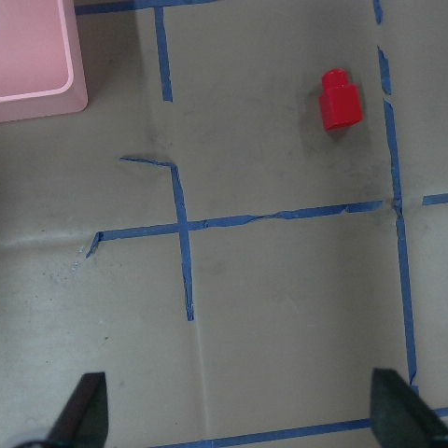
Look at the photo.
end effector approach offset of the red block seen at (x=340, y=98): 299mm
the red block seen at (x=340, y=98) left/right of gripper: right
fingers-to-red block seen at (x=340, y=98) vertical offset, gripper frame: up: 153mm
